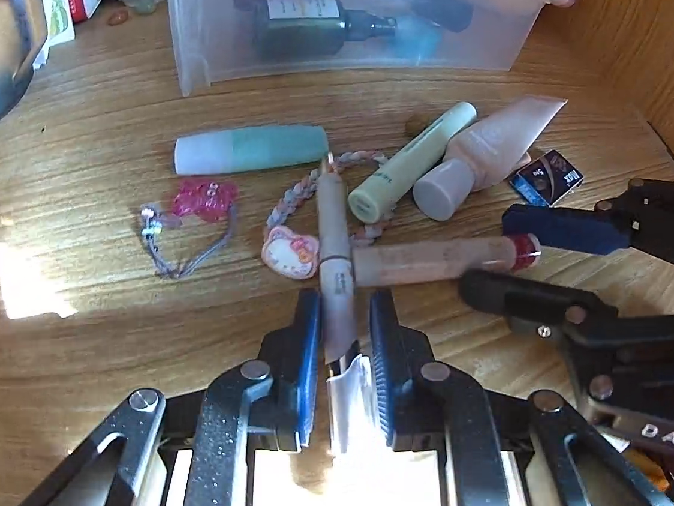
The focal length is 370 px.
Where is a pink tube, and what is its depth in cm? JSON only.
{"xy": [492, 144], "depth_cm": 17.8}
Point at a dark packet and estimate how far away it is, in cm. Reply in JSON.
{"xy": [548, 180], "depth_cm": 18.4}
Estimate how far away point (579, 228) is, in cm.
13.4
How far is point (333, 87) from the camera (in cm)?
21.7
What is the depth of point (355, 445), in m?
0.101
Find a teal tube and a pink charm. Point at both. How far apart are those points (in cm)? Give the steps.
Teal tube: pixel (252, 150), depth ≈ 15.5 cm
Pink charm: pixel (204, 198), depth ≈ 14.9 cm
Difference across the image ≈ 2.9 cm
Depth difference = 15.5 - 14.9 = 0.6 cm
Total distance = √(difference across the image² + depth difference²) = √(2.9² + 0.6²) = 3.0 cm
